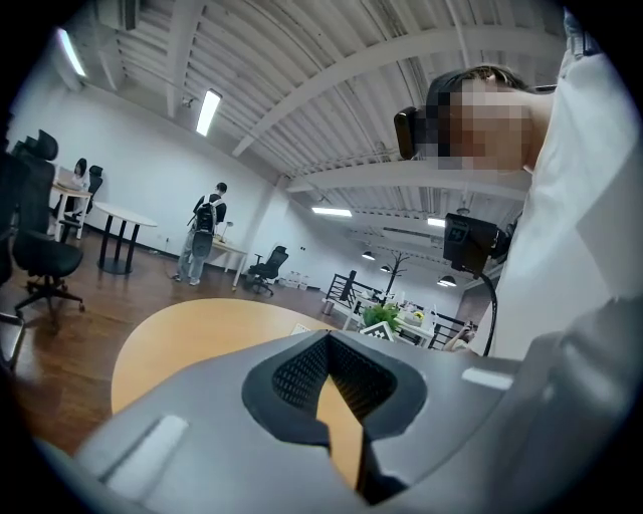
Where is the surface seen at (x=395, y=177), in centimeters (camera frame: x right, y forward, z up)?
(111.4, 206.9, 120.0)

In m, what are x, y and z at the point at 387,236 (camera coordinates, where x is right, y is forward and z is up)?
(2.100, 4.736, 0.592)

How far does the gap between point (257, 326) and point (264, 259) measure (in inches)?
150.47

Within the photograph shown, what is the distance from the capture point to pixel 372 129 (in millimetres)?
1712

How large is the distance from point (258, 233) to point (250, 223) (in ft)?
1.18

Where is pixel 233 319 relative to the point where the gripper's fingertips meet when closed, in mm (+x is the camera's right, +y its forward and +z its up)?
(-401, 465, -234)

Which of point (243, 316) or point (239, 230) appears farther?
point (239, 230)

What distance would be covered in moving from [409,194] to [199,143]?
15.424ft

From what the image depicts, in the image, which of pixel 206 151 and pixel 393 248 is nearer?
pixel 206 151

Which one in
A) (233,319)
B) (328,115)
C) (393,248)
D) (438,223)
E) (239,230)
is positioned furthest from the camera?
(393,248)

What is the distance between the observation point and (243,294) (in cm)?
276.1

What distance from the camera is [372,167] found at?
2375 millimetres

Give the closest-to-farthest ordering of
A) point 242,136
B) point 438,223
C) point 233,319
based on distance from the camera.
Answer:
point 233,319 < point 438,223 < point 242,136

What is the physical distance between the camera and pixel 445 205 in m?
2.50

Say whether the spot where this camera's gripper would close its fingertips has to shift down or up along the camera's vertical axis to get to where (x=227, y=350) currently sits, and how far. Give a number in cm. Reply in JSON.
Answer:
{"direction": "down", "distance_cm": 25.7}

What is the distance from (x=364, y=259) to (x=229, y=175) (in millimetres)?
4763

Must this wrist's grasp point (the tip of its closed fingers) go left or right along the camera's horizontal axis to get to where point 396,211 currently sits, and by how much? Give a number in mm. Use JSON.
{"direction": "right", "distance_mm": 1882}

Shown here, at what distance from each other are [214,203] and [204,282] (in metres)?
1.47

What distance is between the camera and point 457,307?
3583 mm

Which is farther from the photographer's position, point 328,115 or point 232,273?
point 232,273

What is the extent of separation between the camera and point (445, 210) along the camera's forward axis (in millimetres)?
2640

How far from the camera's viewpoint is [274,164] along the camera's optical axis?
11.711ft

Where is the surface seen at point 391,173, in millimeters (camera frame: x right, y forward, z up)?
(1080, 2121, 1295)

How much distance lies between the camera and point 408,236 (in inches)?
158.57

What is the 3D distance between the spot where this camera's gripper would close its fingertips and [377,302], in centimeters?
324.4

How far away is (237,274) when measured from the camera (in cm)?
288.7

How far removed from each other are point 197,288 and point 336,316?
312.9 cm
